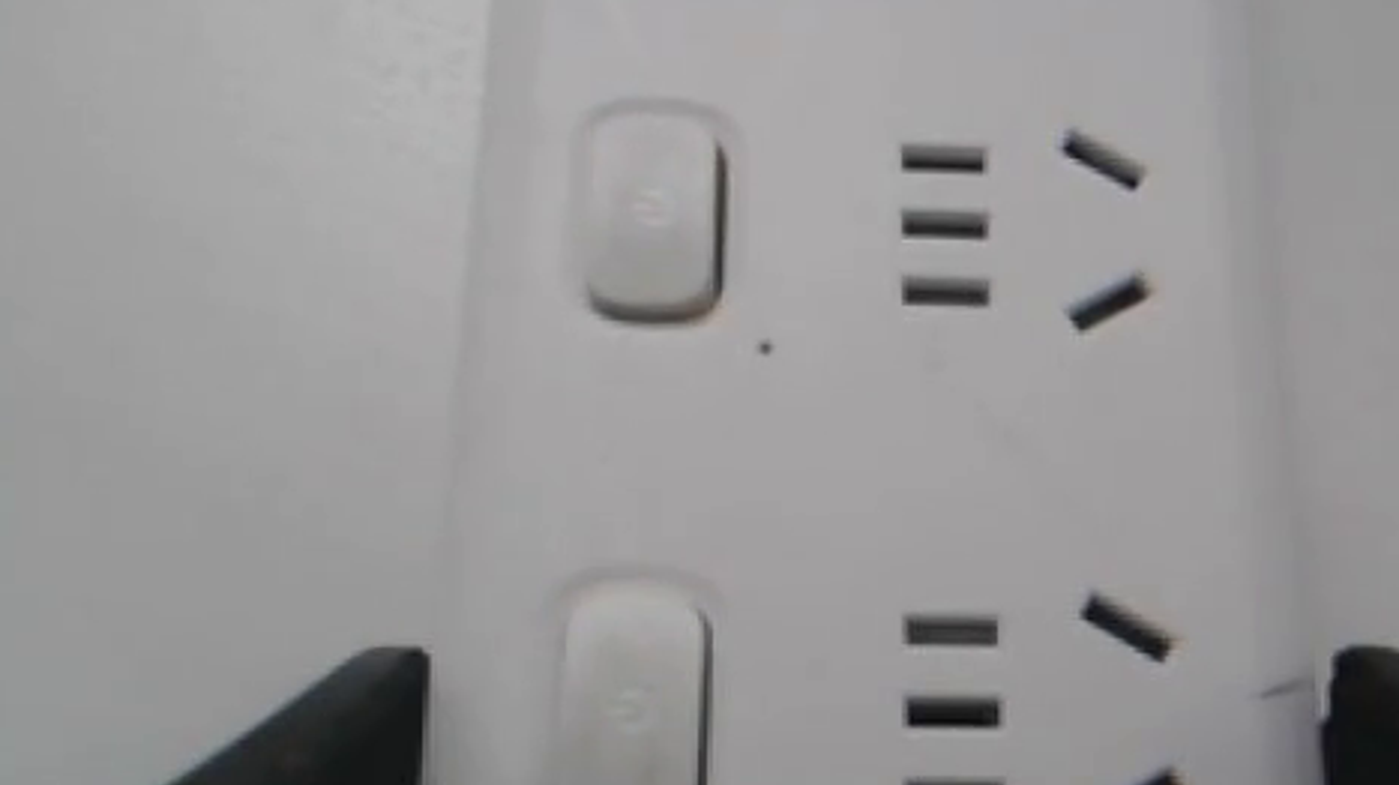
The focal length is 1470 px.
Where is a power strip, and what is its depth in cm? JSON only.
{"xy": [879, 522], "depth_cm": 11.8}
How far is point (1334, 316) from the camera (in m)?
0.157
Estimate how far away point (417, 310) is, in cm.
14.9
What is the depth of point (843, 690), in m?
0.114
